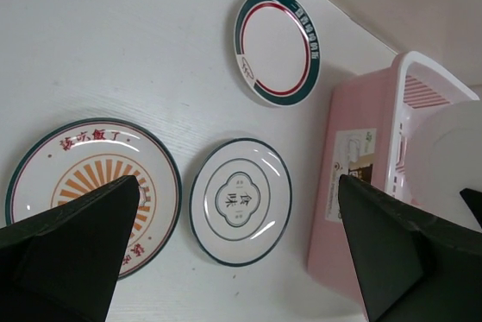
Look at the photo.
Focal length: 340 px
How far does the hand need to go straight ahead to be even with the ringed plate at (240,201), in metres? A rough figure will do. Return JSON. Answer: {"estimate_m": 0.16}
